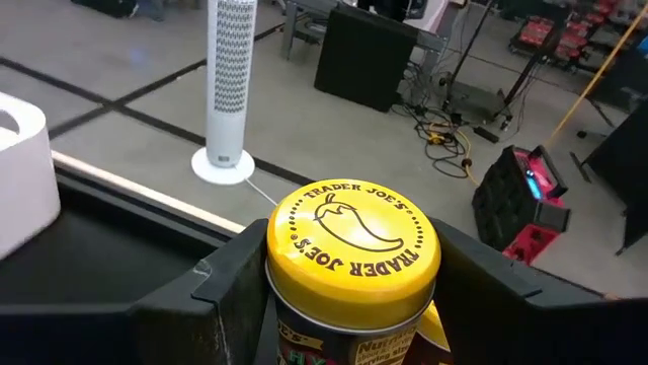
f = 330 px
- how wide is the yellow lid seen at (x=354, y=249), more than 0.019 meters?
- Yep.
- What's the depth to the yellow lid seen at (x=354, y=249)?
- About 0.081 meters.
